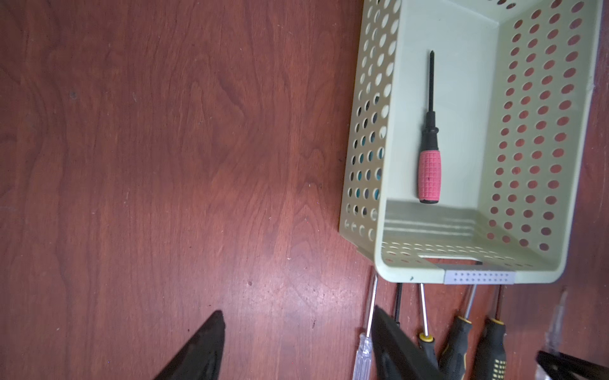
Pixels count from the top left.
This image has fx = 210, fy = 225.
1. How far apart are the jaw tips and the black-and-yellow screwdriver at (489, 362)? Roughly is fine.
The gap is 0.34 m.
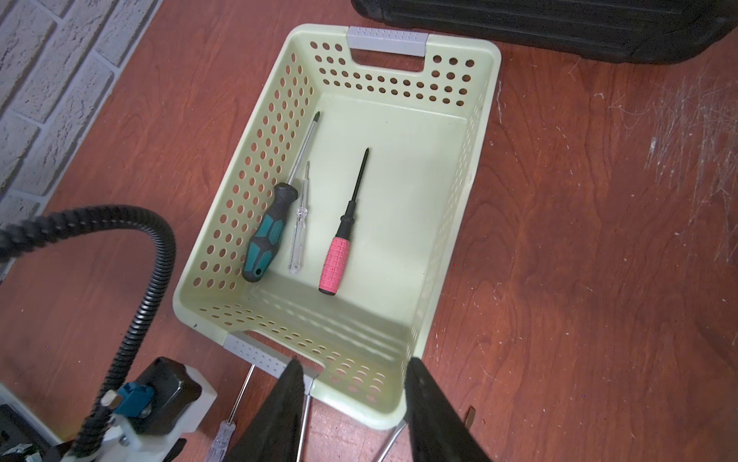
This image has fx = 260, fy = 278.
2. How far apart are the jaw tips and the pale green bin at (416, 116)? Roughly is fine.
The gap is 0.28 m.
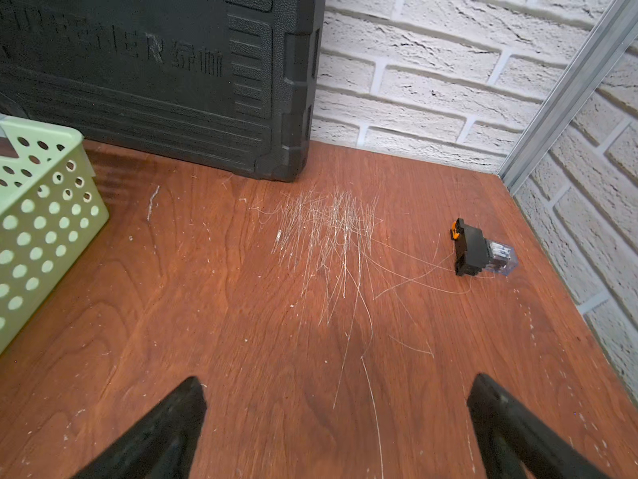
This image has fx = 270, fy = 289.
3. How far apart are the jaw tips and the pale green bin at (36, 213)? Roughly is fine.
The gap is 0.24 m.
